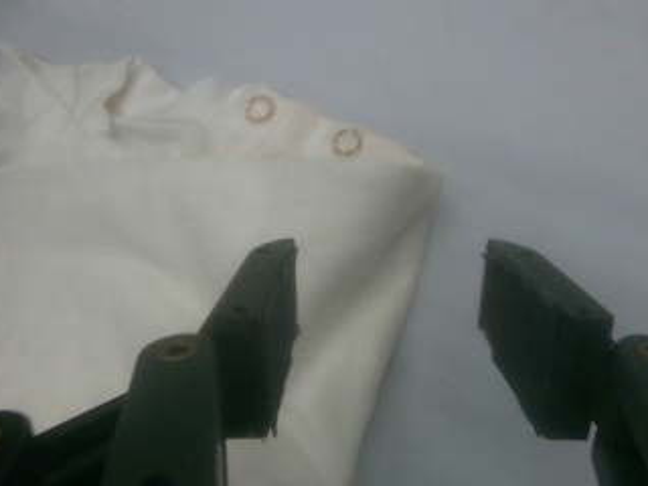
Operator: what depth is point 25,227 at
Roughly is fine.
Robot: 19 cm.
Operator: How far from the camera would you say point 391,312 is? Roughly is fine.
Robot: 15 cm.
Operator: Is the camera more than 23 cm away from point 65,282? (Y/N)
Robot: N.
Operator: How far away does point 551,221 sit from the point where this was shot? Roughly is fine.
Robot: 16 cm.
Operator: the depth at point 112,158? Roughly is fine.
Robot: 21 cm.
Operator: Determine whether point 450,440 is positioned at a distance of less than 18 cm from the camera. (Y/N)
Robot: Y.
